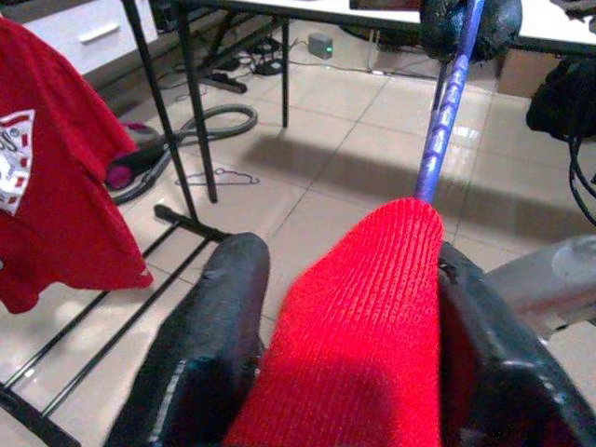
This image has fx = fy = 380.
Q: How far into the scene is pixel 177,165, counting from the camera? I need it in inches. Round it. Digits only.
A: 41
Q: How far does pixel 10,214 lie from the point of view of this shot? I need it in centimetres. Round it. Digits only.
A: 72
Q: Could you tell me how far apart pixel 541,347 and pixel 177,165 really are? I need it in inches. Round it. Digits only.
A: 42
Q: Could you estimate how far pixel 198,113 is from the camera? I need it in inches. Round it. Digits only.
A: 43
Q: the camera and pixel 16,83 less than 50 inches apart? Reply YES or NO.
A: YES.
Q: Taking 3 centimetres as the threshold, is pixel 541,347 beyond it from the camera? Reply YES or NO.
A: YES.
